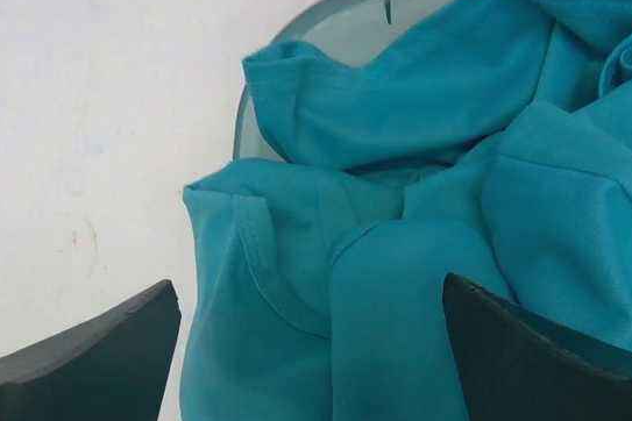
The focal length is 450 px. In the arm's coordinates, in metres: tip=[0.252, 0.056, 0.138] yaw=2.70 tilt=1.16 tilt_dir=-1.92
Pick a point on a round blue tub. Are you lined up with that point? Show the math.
Round blue tub: pixel (326, 7)
Spot straight below the gripper: (327, 298)
Gap right in the picture ≈ -0.002 m
Gap up in the picture ≈ 0.147 m
Picture right, in the arm's axes = (cos(yaw), sin(yaw)) = (cos(2.70), sin(2.70)) = (-0.904, 0.427)
Picture up, in the arm's axes = (-sin(yaw), cos(yaw)) = (-0.427, -0.904)
Move = gap right · picture right + gap up · picture up = -0.002 · (-0.904, 0.427) + 0.147 · (-0.427, -0.904) = (-0.061, -0.134) m
New position = tip + move = (0.252, 0.056) + (-0.061, -0.134) = (0.191, -0.078) m
Distance to move = √((-0.061)² + (-0.134)²) = 0.147 m
Lined up (within 0.02 m)? 0.147 ≥ 0.02, so no
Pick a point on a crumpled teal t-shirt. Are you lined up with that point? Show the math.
Crumpled teal t-shirt: pixel (431, 251)
Spot straight below the gripper: (327, 298)
Gap right in the picture ≈ 0.040 m
Gap up in the picture ≈ 0.018 m
Picture right, in the arm's axes = (cos(yaw), sin(yaw)) = (cos(2.70), sin(2.70)) = (-0.904, 0.427)
Picture up, in the arm's axes = (-sin(yaw), cos(yaw)) = (-0.427, -0.904)
Move = gap right · picture right + gap up · picture up = 0.040 · (-0.904, 0.427) + 0.018 · (-0.427, -0.904) = (-0.044, 0.001) m
New position = tip + move = (0.252, 0.056) + (-0.044, 0.001) = (0.208, 0.057) m
Distance to move = √((-0.044)² + 0.001²) = 0.044 m
Lined up (within 0.02 m)? 0.044 ≥ 0.02, so no
